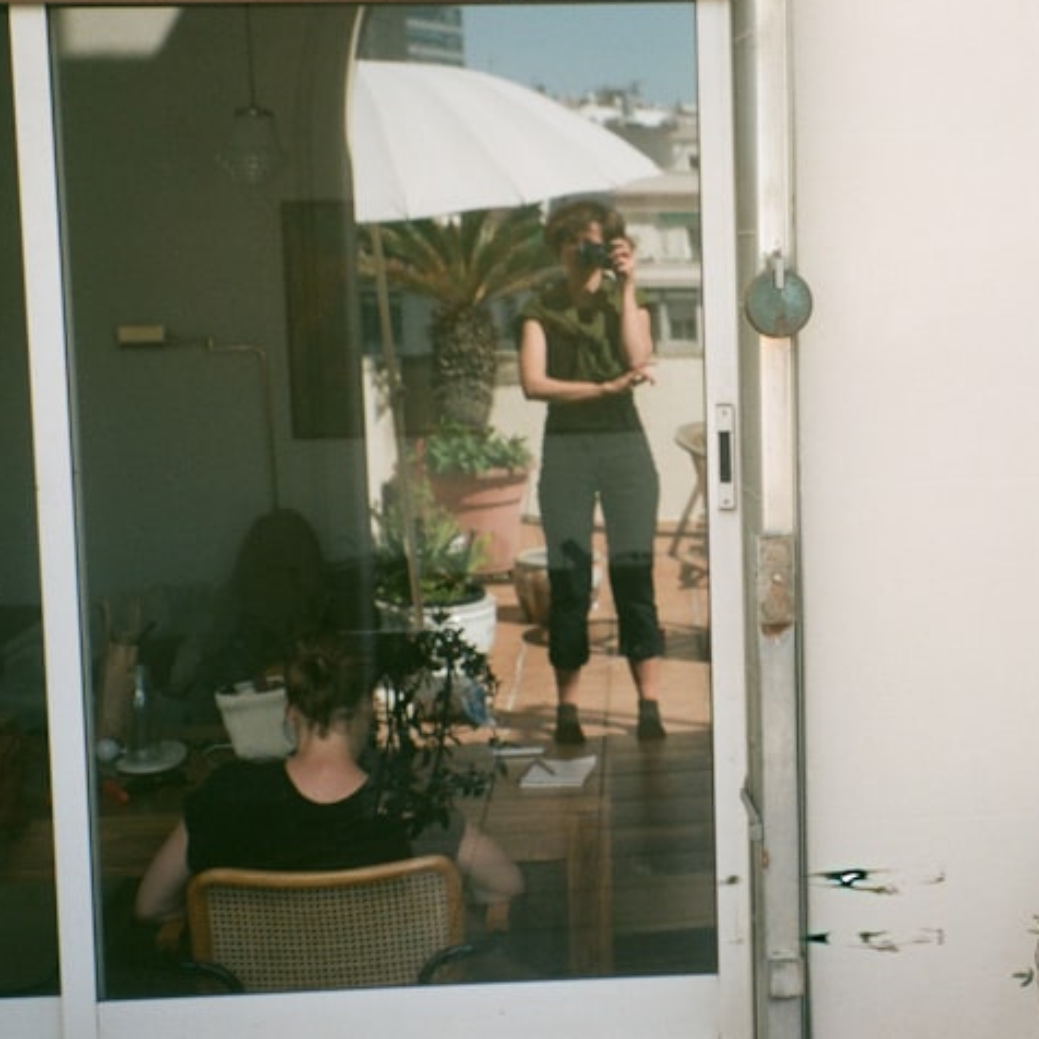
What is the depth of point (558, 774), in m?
3.686
